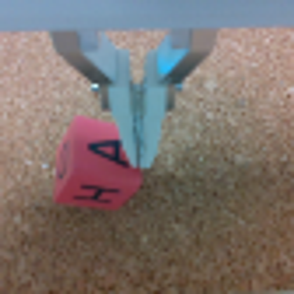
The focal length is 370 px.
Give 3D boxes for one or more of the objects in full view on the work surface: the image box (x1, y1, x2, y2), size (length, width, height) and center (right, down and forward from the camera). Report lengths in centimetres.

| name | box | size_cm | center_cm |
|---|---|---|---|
| red letter cube | [56, 116, 144, 210] | [4.7, 3.4, 5.0] | [-2.4, 1.1, 19.4] |

